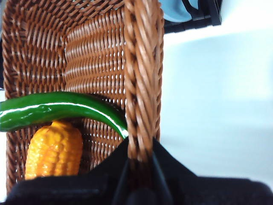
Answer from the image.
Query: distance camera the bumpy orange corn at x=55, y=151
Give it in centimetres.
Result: 17.5 cm
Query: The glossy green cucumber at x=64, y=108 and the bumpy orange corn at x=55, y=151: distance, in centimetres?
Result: 4.2 cm
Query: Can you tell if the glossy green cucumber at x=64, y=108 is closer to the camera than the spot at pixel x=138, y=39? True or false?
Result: false
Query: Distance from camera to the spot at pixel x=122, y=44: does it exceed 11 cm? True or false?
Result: true
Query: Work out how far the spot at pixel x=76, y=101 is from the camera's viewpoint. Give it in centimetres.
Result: 16.4 cm
